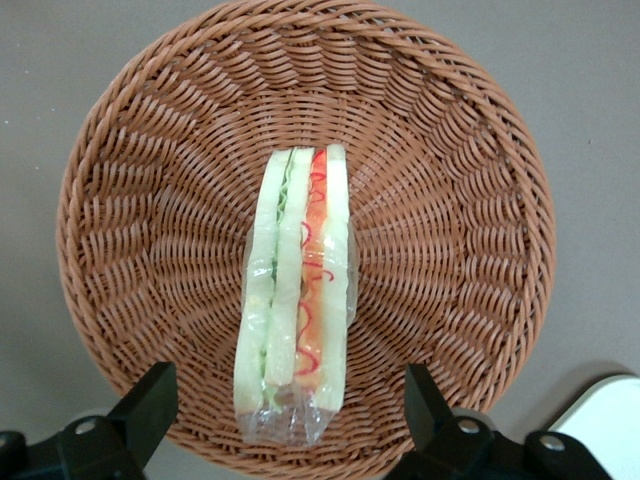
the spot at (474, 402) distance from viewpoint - 23.5 cm
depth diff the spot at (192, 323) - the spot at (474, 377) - 4.3 cm
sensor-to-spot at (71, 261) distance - 23.3 cm
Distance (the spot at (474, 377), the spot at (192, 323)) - 19.6 cm
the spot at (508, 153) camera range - 20.5 cm
